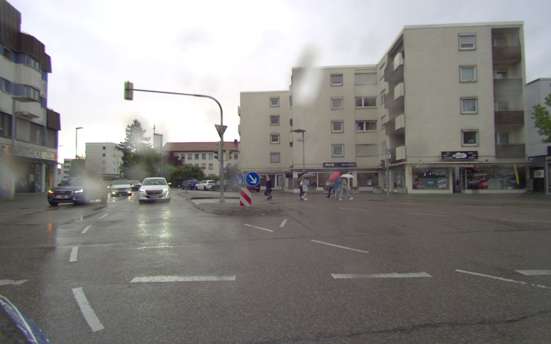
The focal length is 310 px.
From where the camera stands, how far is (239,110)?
46.6 metres

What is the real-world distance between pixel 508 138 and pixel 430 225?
25.6 meters

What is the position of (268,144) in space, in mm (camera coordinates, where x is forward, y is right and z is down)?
(45972, -1003, -4058)

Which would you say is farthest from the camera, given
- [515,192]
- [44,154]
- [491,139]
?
[44,154]

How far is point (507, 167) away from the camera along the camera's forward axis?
87.2 ft

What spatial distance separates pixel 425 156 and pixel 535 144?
28.0 ft

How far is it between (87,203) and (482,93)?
101 ft

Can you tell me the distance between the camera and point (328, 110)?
120 feet

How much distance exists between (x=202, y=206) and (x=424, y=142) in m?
21.7

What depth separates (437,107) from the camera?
2701 cm

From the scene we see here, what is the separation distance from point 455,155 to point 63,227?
27909mm

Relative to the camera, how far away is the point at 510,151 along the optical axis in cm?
2653

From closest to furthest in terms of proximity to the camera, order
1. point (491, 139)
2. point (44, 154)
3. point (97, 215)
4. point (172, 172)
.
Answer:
1. point (97, 215)
2. point (491, 139)
3. point (44, 154)
4. point (172, 172)

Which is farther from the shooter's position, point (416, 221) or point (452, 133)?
point (452, 133)

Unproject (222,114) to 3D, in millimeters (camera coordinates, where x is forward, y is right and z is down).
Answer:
(16995, -2933, -3140)

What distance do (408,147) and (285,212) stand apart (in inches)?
761

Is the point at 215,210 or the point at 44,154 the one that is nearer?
the point at 215,210

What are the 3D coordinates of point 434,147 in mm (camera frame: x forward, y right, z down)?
(26962, 13770, -2052)

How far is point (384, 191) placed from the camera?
26.9m

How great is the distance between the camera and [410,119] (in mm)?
27135

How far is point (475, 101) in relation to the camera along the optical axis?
27.6 metres

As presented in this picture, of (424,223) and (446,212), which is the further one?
(446,212)

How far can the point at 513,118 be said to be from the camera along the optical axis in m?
26.6
